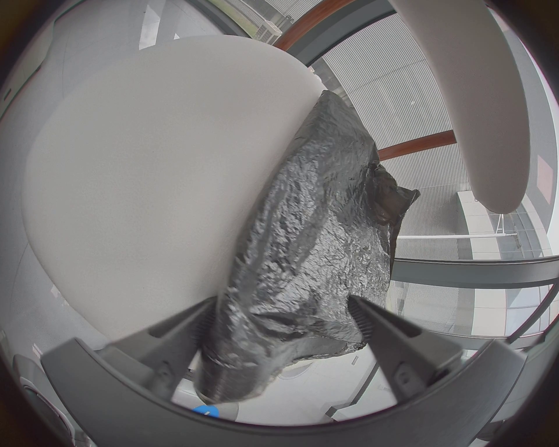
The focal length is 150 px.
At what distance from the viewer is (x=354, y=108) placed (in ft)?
1.85

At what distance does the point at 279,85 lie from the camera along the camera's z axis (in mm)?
111

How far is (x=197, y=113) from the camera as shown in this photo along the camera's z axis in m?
0.07

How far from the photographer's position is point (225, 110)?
82 millimetres

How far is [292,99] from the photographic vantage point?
12.3 cm

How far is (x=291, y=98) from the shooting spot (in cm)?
12.2

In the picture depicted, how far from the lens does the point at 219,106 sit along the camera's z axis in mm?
79

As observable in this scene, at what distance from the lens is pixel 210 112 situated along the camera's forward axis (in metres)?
0.08

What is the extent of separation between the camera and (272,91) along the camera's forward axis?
0.11m
